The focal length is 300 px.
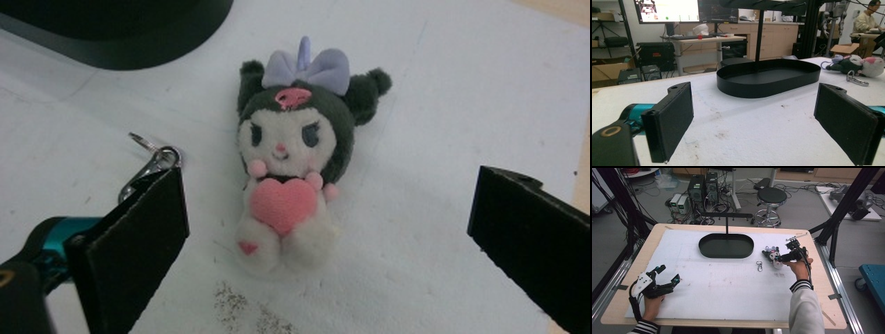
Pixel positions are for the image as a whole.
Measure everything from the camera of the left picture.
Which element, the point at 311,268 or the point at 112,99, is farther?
the point at 112,99

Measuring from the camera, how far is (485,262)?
17.5 cm

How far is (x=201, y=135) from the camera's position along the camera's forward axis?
7.93 inches

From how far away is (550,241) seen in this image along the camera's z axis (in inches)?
2.63

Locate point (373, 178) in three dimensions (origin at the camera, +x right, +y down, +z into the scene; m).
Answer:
(0.050, 0.008, 0.192)

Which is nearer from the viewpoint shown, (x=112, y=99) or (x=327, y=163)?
(x=327, y=163)

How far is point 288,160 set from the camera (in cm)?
14.6

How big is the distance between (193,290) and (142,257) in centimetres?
11.7

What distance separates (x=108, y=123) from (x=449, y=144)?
0.230 m

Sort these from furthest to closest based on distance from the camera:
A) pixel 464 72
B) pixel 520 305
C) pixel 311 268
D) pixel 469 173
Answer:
pixel 464 72
pixel 469 173
pixel 520 305
pixel 311 268

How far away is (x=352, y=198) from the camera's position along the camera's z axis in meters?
0.188

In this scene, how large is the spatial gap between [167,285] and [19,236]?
0.096m

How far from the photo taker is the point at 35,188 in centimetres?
18.8

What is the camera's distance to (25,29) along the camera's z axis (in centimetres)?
20.7

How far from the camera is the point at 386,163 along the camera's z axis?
19.5 cm

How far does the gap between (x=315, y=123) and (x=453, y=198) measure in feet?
0.348

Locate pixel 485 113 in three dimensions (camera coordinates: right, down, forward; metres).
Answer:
(0.132, -0.037, 0.207)
